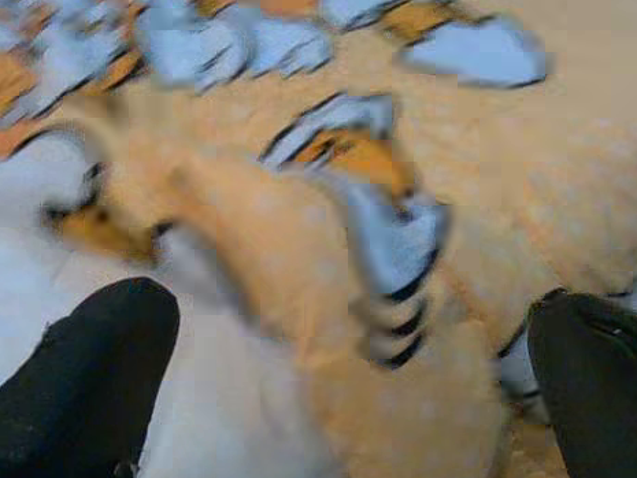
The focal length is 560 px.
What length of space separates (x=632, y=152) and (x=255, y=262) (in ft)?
1.002

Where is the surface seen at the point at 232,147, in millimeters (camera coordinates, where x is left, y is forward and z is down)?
(60, 388, -63)

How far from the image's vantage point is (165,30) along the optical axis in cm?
50.9

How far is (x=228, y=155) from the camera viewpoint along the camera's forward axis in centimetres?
29.5

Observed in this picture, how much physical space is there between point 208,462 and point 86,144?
0.195m

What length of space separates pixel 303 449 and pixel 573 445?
24.3 cm

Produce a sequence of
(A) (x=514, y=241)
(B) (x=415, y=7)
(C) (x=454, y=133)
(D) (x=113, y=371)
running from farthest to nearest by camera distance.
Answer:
(B) (x=415, y=7), (C) (x=454, y=133), (A) (x=514, y=241), (D) (x=113, y=371)

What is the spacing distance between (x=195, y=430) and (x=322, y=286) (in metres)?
0.104

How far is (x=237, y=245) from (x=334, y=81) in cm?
22.4

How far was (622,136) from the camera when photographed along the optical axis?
421 mm

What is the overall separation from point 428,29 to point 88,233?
357 mm

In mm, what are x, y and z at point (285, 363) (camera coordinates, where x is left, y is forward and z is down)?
(18, 306, 69)

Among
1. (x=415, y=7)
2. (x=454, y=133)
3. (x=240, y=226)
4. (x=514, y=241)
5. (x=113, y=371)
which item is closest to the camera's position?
(x=113, y=371)

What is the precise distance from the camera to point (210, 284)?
0.951 feet

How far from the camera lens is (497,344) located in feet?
1.019

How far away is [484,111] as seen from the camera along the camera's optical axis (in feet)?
1.399

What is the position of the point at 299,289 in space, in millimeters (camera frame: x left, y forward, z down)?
(9, 265, 24)

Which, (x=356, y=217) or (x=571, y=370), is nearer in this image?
(x=571, y=370)

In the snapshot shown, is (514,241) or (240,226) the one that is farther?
(514,241)

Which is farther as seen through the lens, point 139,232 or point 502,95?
point 502,95

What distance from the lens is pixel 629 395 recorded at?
0.072 meters

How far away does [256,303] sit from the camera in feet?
0.907

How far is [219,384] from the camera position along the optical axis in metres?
0.297
